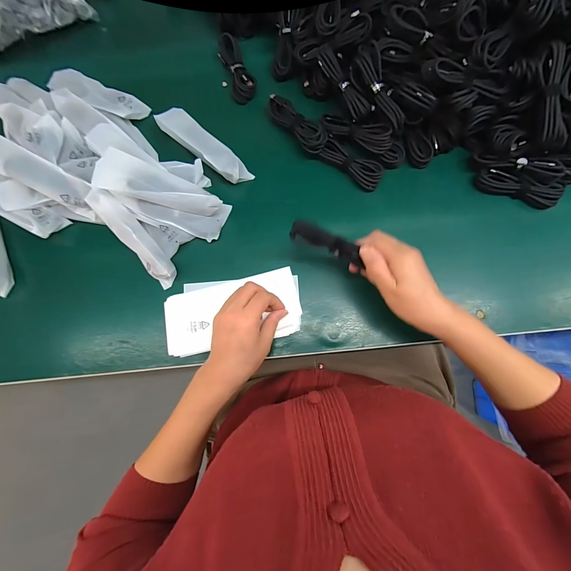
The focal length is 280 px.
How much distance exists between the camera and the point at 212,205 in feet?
1.204

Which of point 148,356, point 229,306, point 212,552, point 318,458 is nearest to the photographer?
point 212,552

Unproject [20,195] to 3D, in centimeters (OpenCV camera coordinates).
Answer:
(-36.7, -12.4, 38.3)

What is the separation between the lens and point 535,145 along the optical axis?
35.7 centimetres

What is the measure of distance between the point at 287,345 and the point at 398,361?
0.679ft

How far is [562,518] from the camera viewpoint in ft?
0.530

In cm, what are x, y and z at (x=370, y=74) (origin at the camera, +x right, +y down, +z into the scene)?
(11.3, -28.0, 36.7)

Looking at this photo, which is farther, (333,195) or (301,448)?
(333,195)

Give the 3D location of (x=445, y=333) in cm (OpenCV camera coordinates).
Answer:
(16.9, 5.1, 29.1)

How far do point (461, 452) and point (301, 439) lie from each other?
0.113 m

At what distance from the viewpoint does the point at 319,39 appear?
1.340 feet

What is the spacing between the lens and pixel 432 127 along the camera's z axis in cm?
39.0

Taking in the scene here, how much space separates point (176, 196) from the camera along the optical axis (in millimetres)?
361

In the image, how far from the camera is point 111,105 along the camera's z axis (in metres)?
0.412

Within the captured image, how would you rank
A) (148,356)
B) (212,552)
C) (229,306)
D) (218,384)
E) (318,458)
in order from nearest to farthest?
(212,552), (318,458), (218,384), (229,306), (148,356)

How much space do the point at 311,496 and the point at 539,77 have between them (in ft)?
1.620

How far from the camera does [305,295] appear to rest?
15.01 inches

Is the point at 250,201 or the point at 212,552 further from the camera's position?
the point at 250,201

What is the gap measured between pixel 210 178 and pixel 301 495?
39.7 cm

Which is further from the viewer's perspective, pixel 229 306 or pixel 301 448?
pixel 229 306

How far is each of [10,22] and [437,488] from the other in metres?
0.814

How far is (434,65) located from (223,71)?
31.6cm

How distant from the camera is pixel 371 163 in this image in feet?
1.291
